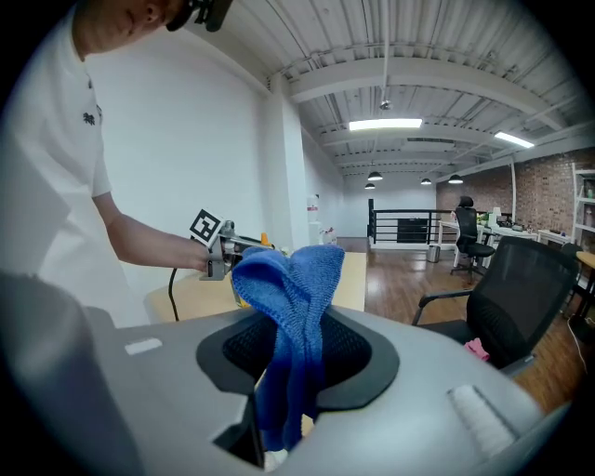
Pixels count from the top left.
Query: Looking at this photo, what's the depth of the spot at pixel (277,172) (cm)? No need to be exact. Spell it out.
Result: One hundred forty-three centimetres.
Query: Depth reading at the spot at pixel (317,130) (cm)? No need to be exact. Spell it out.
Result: Two hundred ninety centimetres.
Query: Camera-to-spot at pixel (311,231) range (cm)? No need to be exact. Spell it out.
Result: Two hundred twenty-four centimetres.
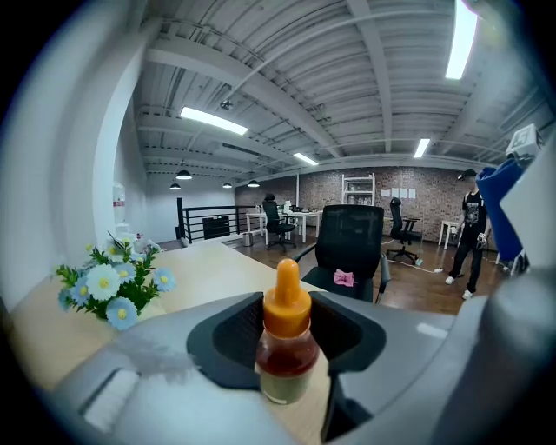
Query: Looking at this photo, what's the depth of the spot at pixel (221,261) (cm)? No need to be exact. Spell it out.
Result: Forty-eight centimetres.
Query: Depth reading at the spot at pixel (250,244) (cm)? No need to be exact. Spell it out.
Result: Three hundred fourteen centimetres.
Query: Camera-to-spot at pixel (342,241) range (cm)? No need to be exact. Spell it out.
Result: Ninety-six centimetres.
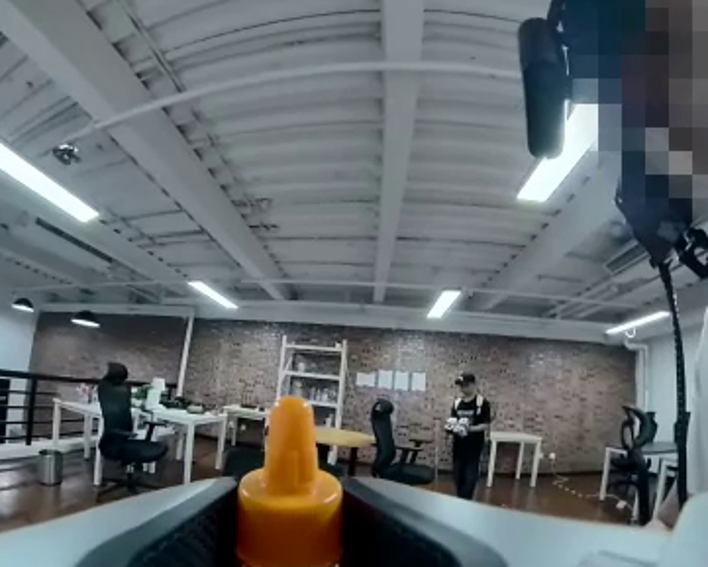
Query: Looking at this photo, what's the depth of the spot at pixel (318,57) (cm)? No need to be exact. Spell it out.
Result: One hundred forty-nine centimetres.
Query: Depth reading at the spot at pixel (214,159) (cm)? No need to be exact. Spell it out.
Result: Two hundred twenty centimetres.
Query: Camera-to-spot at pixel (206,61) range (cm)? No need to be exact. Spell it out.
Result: One hundred forty-one centimetres.
